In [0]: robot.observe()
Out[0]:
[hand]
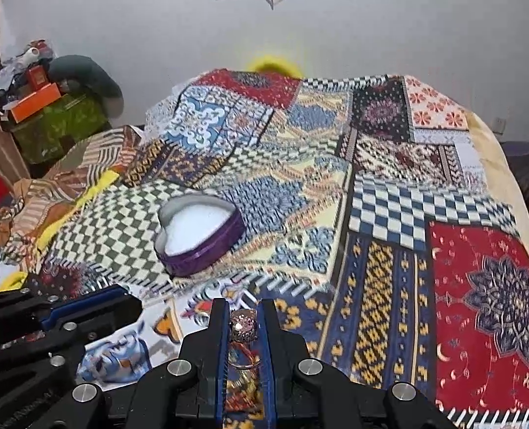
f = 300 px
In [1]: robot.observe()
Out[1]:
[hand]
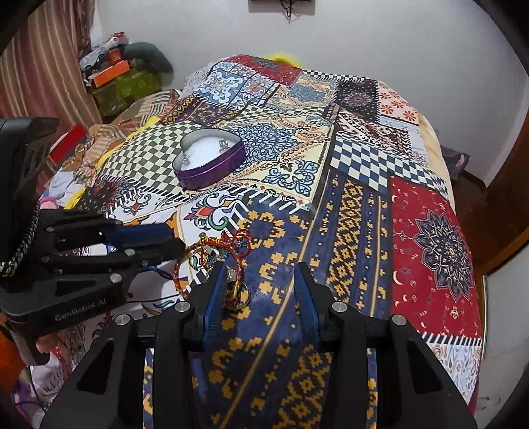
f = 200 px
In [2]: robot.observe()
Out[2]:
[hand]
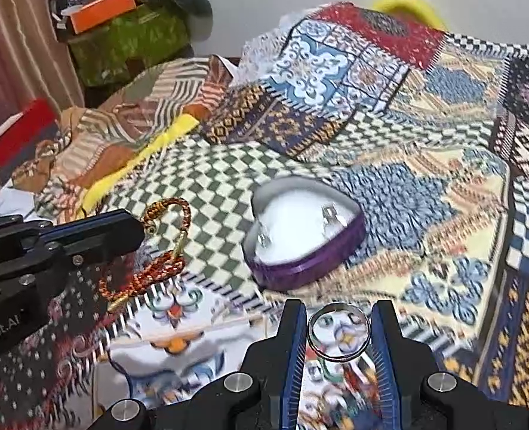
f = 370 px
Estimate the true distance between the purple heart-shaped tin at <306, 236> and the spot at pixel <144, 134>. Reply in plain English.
Roughly 31.5 inches in a straight line.
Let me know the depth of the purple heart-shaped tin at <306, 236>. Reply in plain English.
The depth is 11.2 inches.
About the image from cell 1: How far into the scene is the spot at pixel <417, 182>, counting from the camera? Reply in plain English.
Depth: 9.0 inches.
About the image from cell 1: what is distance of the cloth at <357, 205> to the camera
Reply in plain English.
That's 8.1 inches.
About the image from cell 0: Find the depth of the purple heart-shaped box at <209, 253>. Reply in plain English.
Maybe 12.1 inches.
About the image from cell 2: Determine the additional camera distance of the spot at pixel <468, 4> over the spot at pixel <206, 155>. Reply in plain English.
About 23.2 inches further away.
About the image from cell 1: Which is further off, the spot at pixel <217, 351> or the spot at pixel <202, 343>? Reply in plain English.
The spot at pixel <217, 351>, I'd say.
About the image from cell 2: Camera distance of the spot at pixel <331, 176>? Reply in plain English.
The spot at pixel <331, 176> sits about 14.3 inches away.
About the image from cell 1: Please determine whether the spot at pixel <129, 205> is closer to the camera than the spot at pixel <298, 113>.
Yes.
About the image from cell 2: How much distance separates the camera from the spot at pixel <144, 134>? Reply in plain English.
37.7 inches from the camera.
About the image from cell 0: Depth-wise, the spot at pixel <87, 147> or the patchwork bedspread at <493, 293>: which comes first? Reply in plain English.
The patchwork bedspread at <493, 293> is the nearer one.
